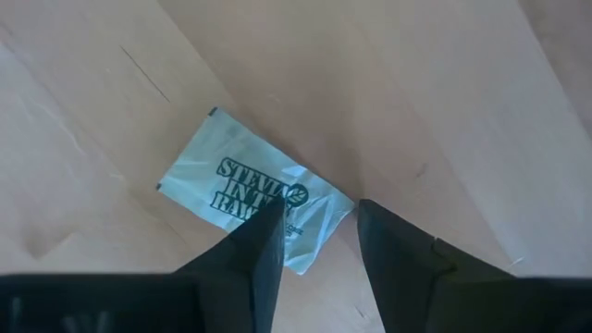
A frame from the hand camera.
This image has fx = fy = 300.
Operator: Please compare the point at [206, 179] and the point at [240, 246] and say which is nearer to the camera.
Robot: point at [240, 246]
Operator: How far does the camera sit from the point at [323, 315]? Use metres. Digits only.
Robot: 0.114
Operator: Could you check if the point at [286, 258] is closer to the camera than 0.2 metres? Write 1 for yes and 0 for no.
Robot: 1
Operator: How far off is the point at [304, 154] from whoever took this picture? Use metres. Digits only.
Robot: 0.101
Operator: What's the camera's distance to the point at [351, 23]? Use metres. Digits only.
Robot: 0.093
Operator: Less than 0.07 metres between the lens and the point at [269, 109]? Write 1 for yes and 0 for no.
Robot: 0
